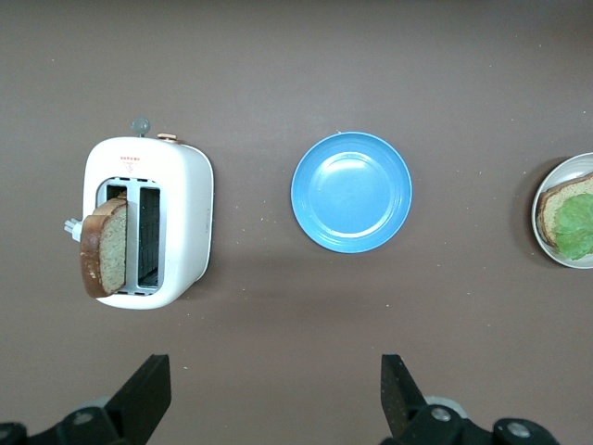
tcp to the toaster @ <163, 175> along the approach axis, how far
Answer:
28.8 cm
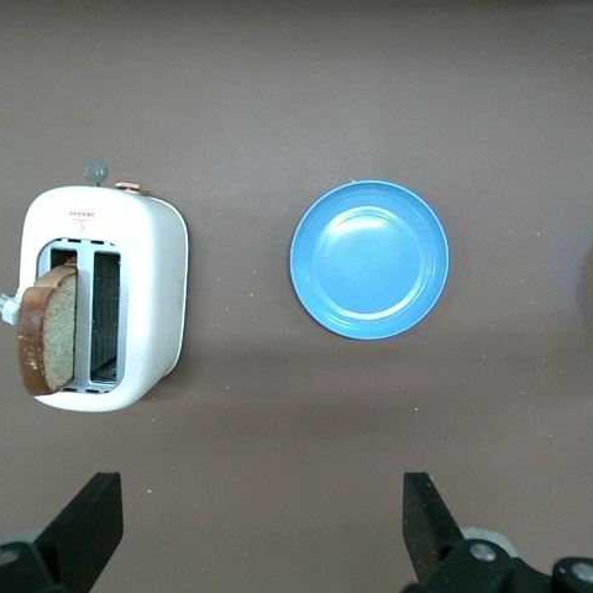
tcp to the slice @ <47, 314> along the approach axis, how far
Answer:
23.5 cm
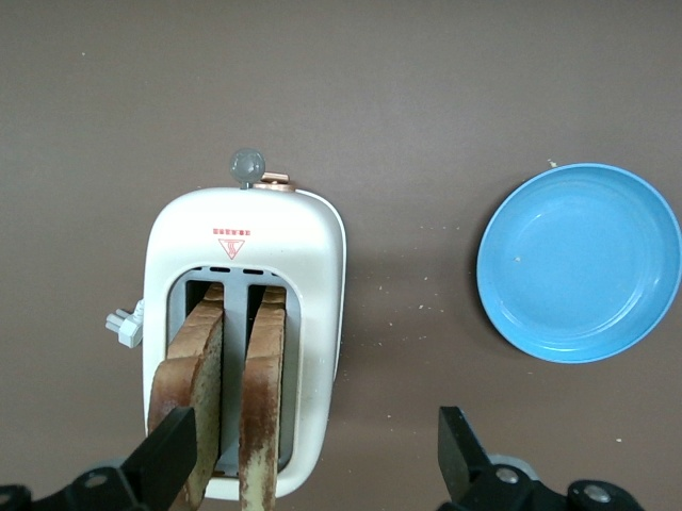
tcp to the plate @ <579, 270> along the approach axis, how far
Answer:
25.7 cm
